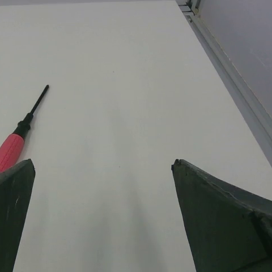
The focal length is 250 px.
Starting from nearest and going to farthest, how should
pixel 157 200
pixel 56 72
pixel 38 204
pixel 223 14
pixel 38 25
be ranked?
pixel 38 204, pixel 157 200, pixel 56 72, pixel 38 25, pixel 223 14

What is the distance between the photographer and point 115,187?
26.8 cm

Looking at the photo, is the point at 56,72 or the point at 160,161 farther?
the point at 56,72

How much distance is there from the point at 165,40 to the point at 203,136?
219mm

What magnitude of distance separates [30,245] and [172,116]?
0.231 metres

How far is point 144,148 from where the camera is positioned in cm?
30.4

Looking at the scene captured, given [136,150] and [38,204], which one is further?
[136,150]

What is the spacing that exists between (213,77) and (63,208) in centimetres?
30.1

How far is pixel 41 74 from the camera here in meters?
0.366

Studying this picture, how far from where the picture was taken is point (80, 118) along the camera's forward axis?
1.055 feet

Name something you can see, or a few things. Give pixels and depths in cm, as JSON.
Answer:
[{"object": "screwdriver", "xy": [15, 138], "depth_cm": 27.0}]

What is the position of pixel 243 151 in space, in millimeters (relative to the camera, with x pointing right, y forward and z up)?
(131, 319, -19)

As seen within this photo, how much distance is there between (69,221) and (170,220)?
4.01 inches

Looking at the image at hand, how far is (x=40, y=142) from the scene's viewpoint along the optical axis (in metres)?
0.290

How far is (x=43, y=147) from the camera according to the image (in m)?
0.286

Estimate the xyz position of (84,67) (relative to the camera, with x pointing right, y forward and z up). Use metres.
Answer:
(-0.082, 0.385, 0.109)

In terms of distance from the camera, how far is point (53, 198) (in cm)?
25.0

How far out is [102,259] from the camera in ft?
0.728
